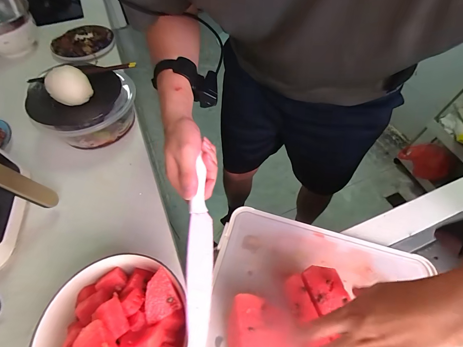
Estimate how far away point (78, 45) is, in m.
0.854
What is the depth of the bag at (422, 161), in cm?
142.3
